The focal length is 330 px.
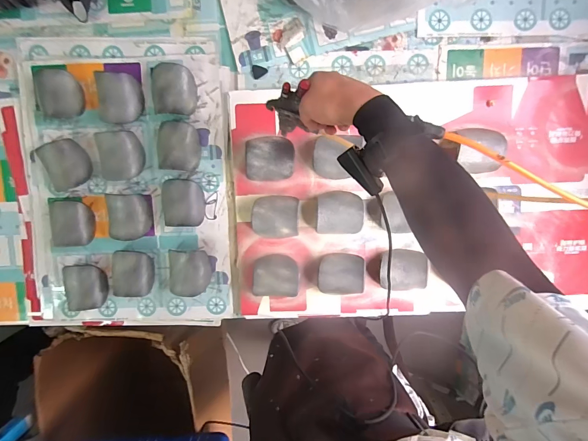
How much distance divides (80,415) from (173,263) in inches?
32.51

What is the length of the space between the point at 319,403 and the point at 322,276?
0.236 meters

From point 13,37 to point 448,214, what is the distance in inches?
34.87

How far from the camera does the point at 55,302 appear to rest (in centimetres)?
70.6

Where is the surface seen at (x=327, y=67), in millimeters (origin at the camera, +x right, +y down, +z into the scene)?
(66, -302, 646)

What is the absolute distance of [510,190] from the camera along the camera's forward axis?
0.659 meters

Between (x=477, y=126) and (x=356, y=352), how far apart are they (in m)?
0.492

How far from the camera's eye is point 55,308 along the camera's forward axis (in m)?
0.707

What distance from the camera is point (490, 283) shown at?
0.863 feet

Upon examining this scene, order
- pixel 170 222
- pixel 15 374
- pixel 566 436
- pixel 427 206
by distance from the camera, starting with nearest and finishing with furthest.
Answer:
pixel 566 436
pixel 427 206
pixel 170 222
pixel 15 374

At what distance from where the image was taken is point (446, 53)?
0.638 metres

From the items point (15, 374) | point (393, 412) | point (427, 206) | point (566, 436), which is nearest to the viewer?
point (566, 436)

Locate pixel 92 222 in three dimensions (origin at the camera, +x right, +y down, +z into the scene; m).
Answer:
(-0.424, 0.003, 0.691)

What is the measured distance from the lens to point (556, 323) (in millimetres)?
204

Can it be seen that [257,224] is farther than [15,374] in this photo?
No

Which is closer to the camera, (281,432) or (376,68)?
(281,432)

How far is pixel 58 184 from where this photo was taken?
659mm

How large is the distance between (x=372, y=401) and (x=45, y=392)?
3.311 ft

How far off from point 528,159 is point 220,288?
689 mm

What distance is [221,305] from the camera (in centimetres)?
69.6

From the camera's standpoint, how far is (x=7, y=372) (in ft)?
3.757

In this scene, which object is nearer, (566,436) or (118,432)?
(566,436)

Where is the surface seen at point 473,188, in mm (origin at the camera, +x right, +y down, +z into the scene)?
(197, -35, 356)
